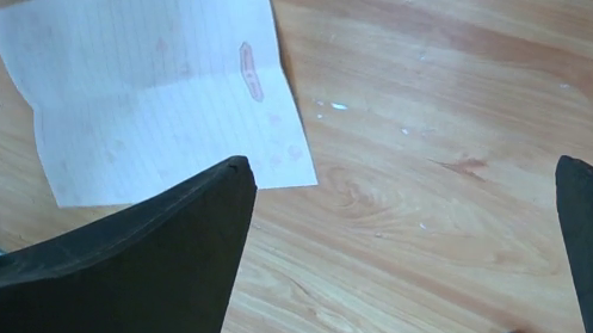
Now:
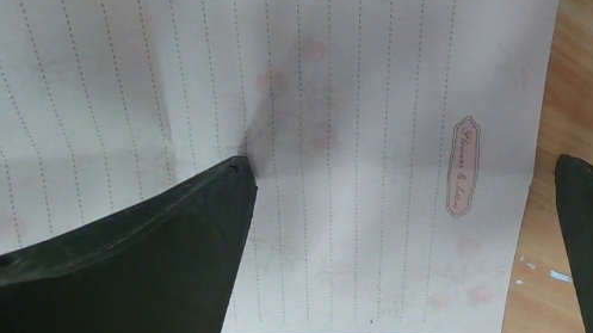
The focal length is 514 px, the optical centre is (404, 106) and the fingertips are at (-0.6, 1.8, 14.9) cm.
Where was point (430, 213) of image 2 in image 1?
[247, 103]
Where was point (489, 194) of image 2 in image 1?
[267, 83]
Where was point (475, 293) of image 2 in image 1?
[291, 151]
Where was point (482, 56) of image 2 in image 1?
[239, 6]
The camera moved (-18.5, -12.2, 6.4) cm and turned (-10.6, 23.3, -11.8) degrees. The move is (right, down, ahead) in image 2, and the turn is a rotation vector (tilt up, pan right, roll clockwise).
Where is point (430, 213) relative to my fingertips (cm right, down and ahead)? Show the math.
Same point in image 1: (247, 103)
Lens distortion: small
Corrected for the turn = (247, 103) rotated by (10.6, -23.3, 11.8) degrees = (-23, -75)
Disparity in x = -23 − 430 = -453 px
Pixels from centre = -23 − 404 = -427 px
Depth = (focal length × move right − pixels from centre × move ahead) / disparity = (514 × (-18.5) − (-427) × 6.4) / (-453) = (-9509 − (-2732.8)) / (-453) = -6776.2 / (-453) = 15.0 cm
Right of the camera = (x − centre x) × depth / focal length = (430 − 404) × 15.0 / 514 = 0.8 cm
Down from the camera = (y − centre y) × depth / focal length = (213 − 106) × 15.0 / 514 = 3.1 cm
Offset = (right, down, depth) − fingertips = (0.8, 3.1, 15.0) − (-0.6, 1.8, 14.9) = (1.4, 1.3, 0.1) cm
Between the fingers? yes
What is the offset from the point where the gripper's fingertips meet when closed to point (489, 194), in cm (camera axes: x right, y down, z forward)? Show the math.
Same point in image 1: (267, 83)
Lens distortion: small
Corrected for the turn = (267, 83) rotated by (10.6, -23.3, 11.8) degrees = (12, -93)
Disparity in x = 12 − 489 = -477 px
Pixels from centre = 12 − 404 = -392 px
Depth = (focal length × move right − pixels from centre × move ahead) / disparity = (514 × (-18.5) − (-392) × 6.4) / (-477) = (-9509 − (-2508.8)) / (-477) = -7000.2 / (-477) = 14.7 cm
Right of the camera = (x − centre x) × depth / focal length = (489 − 404) × 14.7 / 514 = 2.4 cm
Down from the camera = (y − centre y) × depth / focal length = (194 − 106) × 14.7 / 514 = 2.5 cm
Offset = (right, down, depth) − fingertips = (2.4, 2.5, 14.7) − (-0.6, 1.8, 14.9) = (3.0, 0.7, -0.2) cm
Between the fingers? maybe
